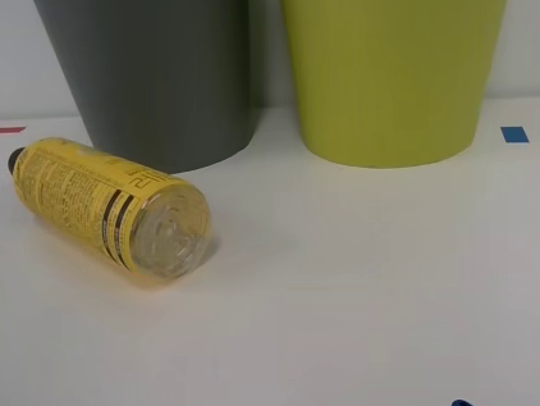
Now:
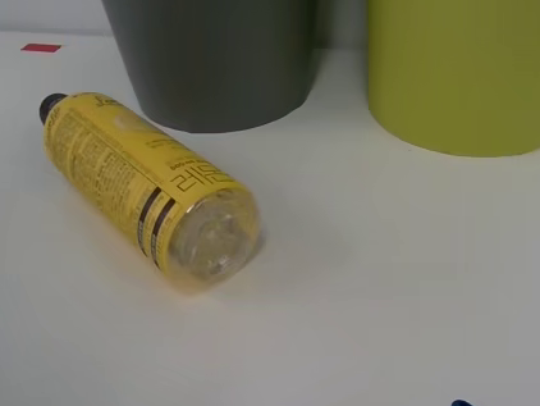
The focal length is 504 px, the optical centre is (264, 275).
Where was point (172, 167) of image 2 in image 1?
[129, 174]
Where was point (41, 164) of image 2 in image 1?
[10, 212]
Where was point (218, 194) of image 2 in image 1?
[171, 189]
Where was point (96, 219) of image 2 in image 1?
[63, 246]
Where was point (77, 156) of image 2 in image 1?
[45, 184]
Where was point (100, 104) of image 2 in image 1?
[63, 143]
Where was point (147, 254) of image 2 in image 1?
[112, 250]
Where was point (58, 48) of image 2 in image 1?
[23, 128]
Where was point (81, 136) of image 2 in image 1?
[48, 167]
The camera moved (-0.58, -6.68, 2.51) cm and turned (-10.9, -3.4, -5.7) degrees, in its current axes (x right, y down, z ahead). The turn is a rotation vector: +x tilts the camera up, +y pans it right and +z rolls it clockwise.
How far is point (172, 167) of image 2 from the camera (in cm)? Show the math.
Match in image 1: (129, 174)
Lens distortion: small
Corrected for the turn = (129, 174) rotated by (10.9, 3.4, 5.7) degrees = (169, 59)
Disparity in y = 59 − 167 = -108 px
Pixels from centre = 59 − 275 = -216 px
Depth = (focal length × move down − pixels from centre × move ahead) ÷ disparity = (504 × (-6.68) − (-216) × 2.51) ÷ (-108) = (-3366.72 − (-542.16)) ÷ (-108) = -2824.56 ÷ (-108) = 26.2 cm
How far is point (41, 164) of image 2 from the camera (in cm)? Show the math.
Match in image 1: (10, 212)
Lens distortion: small
Corrected for the turn = (10, 212) rotated by (10.9, 3.4, 5.7) degrees = (48, 90)
Disparity in y = 90 − 164 = -74 px
Pixels from centre = 90 − 275 = -185 px
Depth = (focal length × move down − pixels from centre × move ahead) ÷ disparity = (504 × (-6.68) − (-185) × 2.51) ÷ (-74) = (-3366.72 − (-464.35)) ÷ (-74) = -2902.37 ÷ (-74) = 39.2 cm
